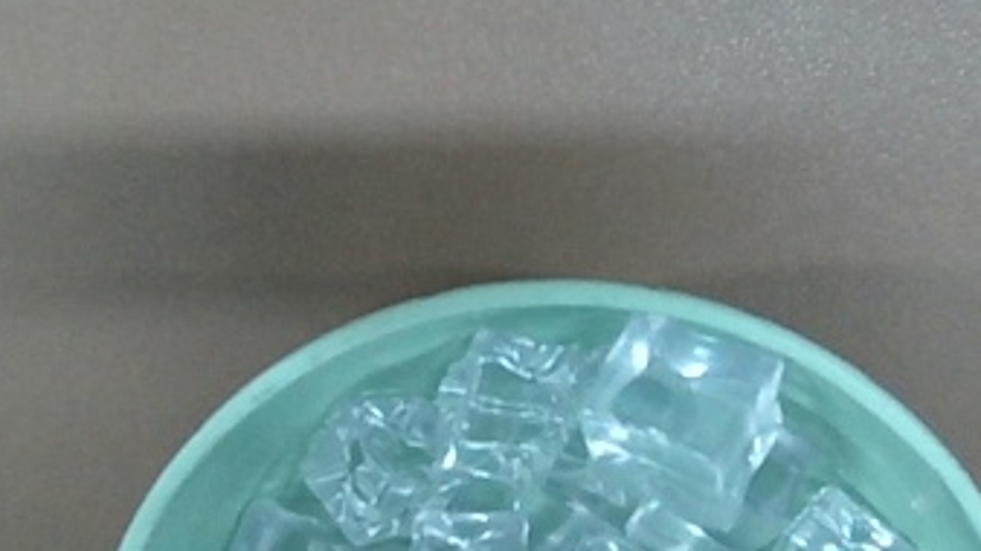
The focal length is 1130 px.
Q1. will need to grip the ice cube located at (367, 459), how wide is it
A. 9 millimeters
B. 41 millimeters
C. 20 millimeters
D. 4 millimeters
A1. C

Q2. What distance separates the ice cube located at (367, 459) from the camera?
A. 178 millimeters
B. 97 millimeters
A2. A

